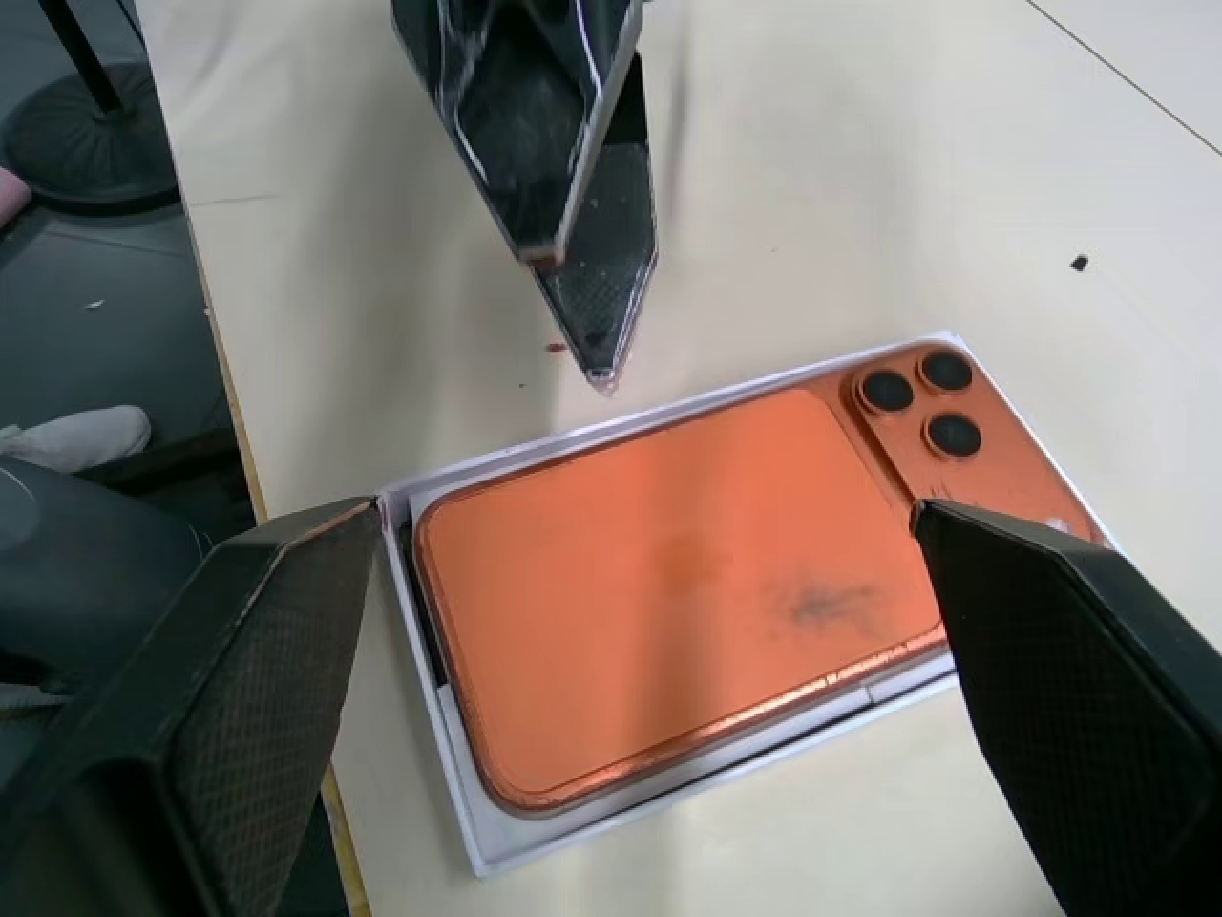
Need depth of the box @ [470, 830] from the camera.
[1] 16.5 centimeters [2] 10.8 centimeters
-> [1]
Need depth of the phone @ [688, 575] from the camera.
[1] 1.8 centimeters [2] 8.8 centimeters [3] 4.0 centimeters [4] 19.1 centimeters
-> [4]
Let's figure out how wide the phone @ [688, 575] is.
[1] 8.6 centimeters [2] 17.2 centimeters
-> [1]
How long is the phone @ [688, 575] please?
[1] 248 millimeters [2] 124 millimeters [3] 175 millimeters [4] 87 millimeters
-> [3]
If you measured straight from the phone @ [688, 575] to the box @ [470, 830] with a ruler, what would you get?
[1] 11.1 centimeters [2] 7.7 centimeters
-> [2]
